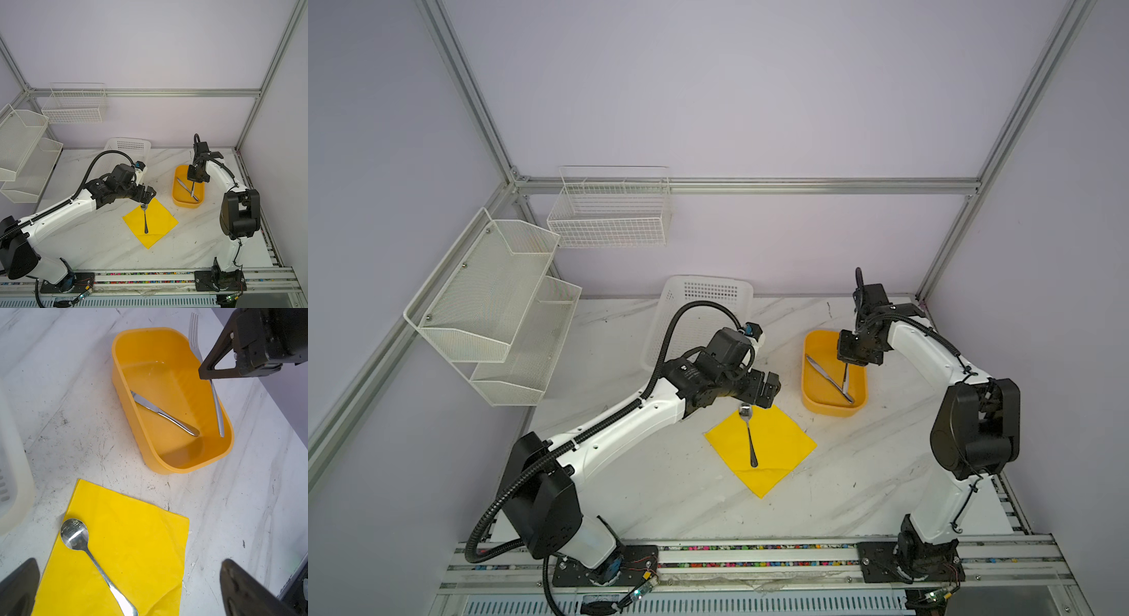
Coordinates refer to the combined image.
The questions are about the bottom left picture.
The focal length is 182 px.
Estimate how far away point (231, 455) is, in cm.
38.2
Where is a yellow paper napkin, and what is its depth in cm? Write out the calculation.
Position in the image: (129, 531)
Endpoints: (50, 554), (184, 569)
Size in pixels = sqrt((184 - 50)^2 + (569 - 554)^2) = 135 px
Physical size ≈ 20.3 cm
Depth = focal length * physical size / size in pixels = 182 * 20.3 / 135 = 27.4 cm
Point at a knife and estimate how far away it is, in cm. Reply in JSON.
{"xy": [163, 414], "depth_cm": 35.1}
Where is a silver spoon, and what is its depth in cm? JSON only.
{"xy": [99, 567], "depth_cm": 25.7}
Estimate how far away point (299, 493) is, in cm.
40.7
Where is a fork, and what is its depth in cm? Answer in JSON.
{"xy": [219, 415], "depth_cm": 31.0}
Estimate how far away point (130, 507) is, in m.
0.29
